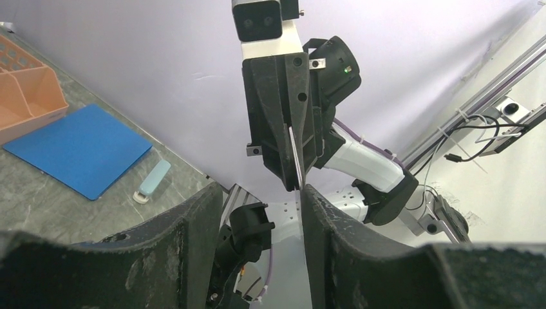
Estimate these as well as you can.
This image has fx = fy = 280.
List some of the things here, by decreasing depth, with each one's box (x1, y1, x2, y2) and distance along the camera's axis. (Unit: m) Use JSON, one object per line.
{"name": "light blue brush", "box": [133, 160, 171, 204], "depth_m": 0.547}
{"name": "blue mat", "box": [3, 104, 152, 200], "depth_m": 0.539}
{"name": "orange plastic organizer", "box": [0, 35, 68, 145], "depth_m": 0.515}

